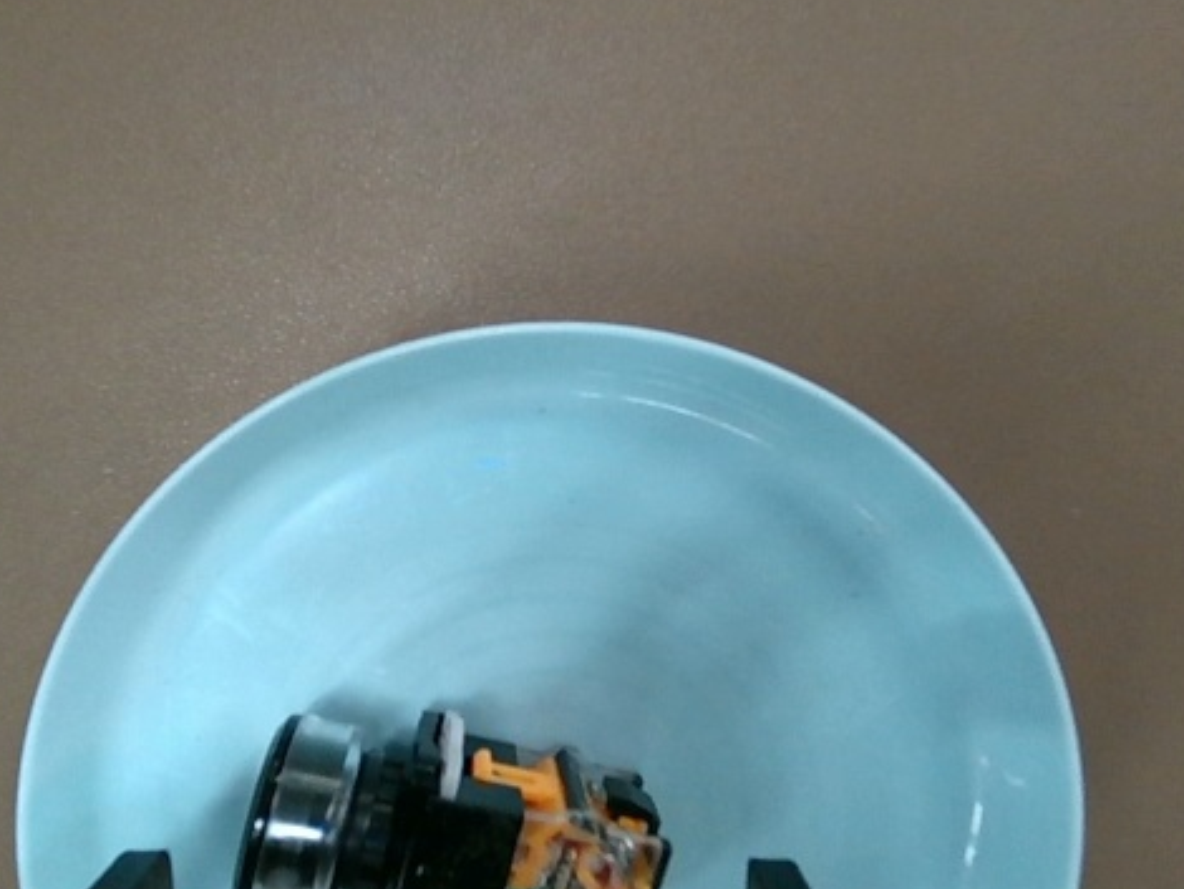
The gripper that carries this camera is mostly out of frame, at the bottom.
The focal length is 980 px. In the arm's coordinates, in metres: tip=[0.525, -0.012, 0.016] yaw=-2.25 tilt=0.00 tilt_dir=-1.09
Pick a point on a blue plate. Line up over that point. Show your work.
Blue plate: pixel (731, 527)
Going straight down, the gripper lands at: (468, 882)
Gap right in the image ≈ 0.049 m
Gap up in the image ≈ 0.057 m
Image right, in the arm's axes = (cos(yaw), sin(yaw)) = (cos(-2.25), sin(-2.25)) = (-0.628, -0.778)
Image up, in the arm's axes = (-sin(yaw), cos(yaw)) = (0.778, -0.628)
Move = gap right × image right + gap up × image up = 0.049 × (-0.628, -0.778) + 0.057 × (0.778, -0.628) = (0.014, -0.074) m
New position = tip + move = (0.525, -0.012) + (0.014, -0.074) = (0.539, -0.086) m
Distance to move = √(0.014² + (-0.074)²) = 0.075 m
Lined up before the move (within 0.02 m)? 0.075 ≥ 0.02, so no
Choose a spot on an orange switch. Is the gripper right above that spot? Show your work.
Orange switch: pixel (452, 867)
Going straight down, the gripper lands at: (468, 882)
Gap right in the image ≈ -0.001 m
Gap up in the image ≈ 0.007 m
Image right, in the arm's axes = (cos(yaw), sin(yaw)) = (cos(-2.25), sin(-2.25)) = (-0.628, -0.778)
Image up, in the arm's axes = (-sin(yaw), cos(yaw)) = (0.778, -0.628)
Move = gap right × image right + gap up × image up = -0.001 × (-0.628, -0.778) + 0.007 × (0.778, -0.628) = (0.006, -0.004) m
New position = tip + move = (0.525, -0.012) + (0.006, -0.004) = (0.531, -0.016) m
Distance to move = √(0.006² + (-0.004)²) = 0.007 m
Lined up (within 0.02 m)? 0.007 < 0.02, so yes
